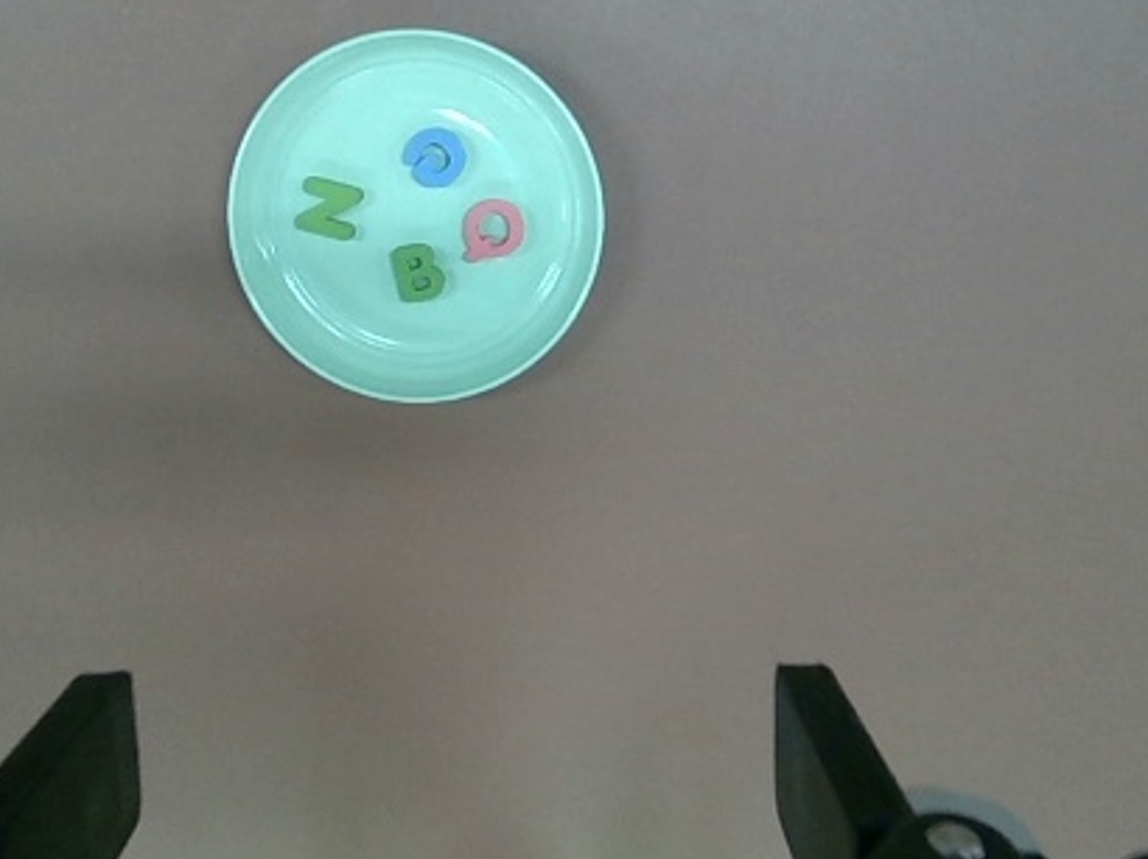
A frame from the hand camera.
Tell me the width of the green plate seen at column 413, row 188 in the real world. Use cm. Answer in JSON. -> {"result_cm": 19.8}
Estimate the camera's range to the green plate seen at column 413, row 188. Use cm. Answer in JSON. -> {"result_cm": 59.1}
